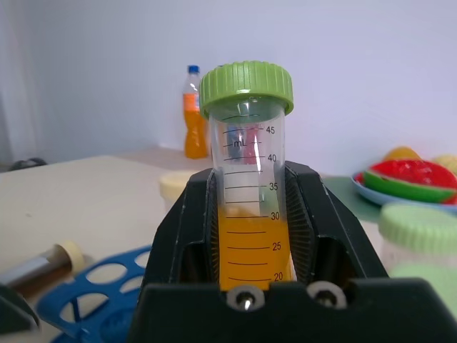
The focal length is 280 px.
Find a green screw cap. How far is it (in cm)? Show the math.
Location: (253, 78)
Opposite edges: (199, 91), (291, 86)
Size in the image = √((291 - 199)² + (91 - 86)²) = 92 px
Actual size ≈ 3.0 cm
Distance = focal length · actual size / size in the image = 280 · 3.0 / 92 = 9.1 cm
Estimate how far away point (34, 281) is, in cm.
23.5
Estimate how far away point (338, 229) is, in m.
0.066
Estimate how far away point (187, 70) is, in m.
0.732
